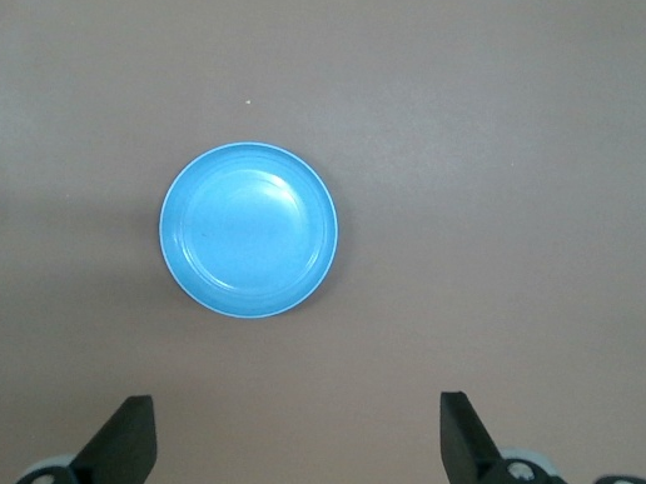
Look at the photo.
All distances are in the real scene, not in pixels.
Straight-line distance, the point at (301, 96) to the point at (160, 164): 18 centimetres.
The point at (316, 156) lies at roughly 55 centimetres from the camera.
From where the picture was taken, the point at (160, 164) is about 55 centimetres away.
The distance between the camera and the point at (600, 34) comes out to 54 centimetres.
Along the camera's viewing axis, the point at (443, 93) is 55 centimetres out.
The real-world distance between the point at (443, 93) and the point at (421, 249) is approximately 18 centimetres.
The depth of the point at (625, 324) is 59 centimetres.
